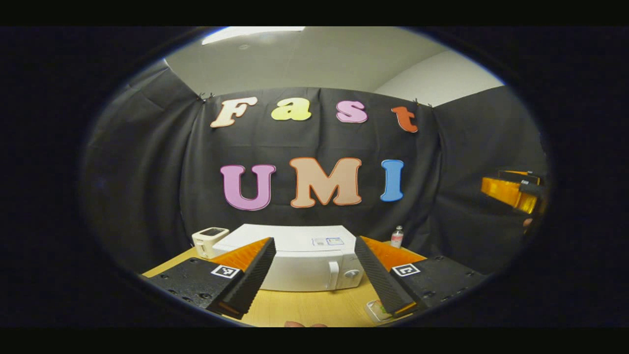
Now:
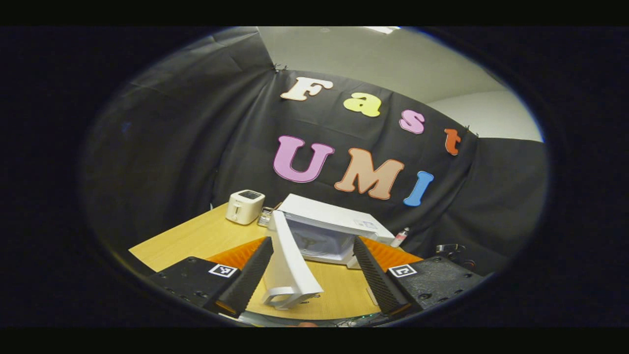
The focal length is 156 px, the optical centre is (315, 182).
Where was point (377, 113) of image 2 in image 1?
[308, 114]
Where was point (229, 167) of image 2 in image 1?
[187, 210]
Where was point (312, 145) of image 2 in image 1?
[253, 168]
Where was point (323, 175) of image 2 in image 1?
[275, 197]
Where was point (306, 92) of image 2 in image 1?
[233, 115]
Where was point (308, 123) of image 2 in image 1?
[242, 147]
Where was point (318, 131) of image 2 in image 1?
[253, 152]
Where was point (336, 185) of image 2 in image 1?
[292, 203]
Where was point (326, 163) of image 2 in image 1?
[272, 183]
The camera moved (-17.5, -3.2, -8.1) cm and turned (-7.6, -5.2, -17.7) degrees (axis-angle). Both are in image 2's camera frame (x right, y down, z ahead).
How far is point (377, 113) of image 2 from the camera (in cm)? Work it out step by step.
In image 1: (308, 114)
Lens distortion: too large to triangulate
Estimated depth ~ 75.8 cm
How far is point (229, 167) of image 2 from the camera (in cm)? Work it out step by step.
In image 1: (187, 210)
Lens distortion: too large to triangulate
Estimated depth ~ 80.5 cm
